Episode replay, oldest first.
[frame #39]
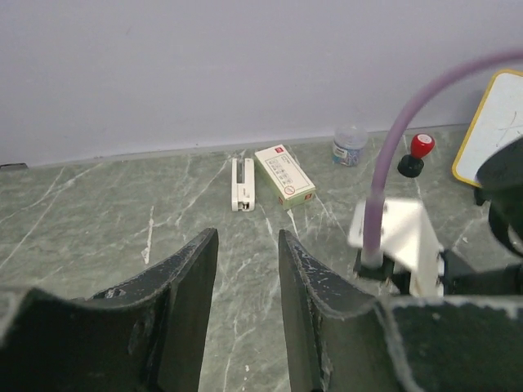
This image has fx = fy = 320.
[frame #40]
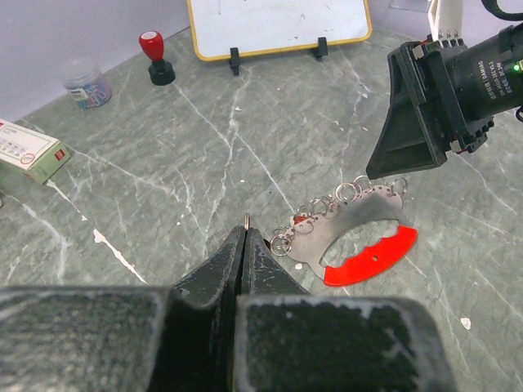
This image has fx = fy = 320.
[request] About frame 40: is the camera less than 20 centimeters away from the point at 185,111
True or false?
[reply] False.
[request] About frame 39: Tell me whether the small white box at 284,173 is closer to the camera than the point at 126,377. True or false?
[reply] False.
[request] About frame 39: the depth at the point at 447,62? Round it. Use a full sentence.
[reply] Measured from the camera, the point at 447,62 is 58 centimeters away.
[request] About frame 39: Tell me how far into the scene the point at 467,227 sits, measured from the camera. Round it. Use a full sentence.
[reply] The point at 467,227 is at a depth of 51 centimeters.
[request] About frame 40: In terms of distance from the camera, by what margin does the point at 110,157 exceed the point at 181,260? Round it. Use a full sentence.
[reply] Subtracting the depth of the point at 181,260 from that of the point at 110,157 gives 10 centimeters.
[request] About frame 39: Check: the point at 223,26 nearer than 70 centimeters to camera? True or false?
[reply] True.
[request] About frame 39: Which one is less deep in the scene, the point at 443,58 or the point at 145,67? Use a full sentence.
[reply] Looking at the point at 443,58 and the point at 145,67, what sits nearer the lens is the point at 145,67.
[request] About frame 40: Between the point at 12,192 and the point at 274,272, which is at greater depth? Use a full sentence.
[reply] Comparing the point at 12,192 with the point at 274,272, the object at greater depth is the point at 12,192.
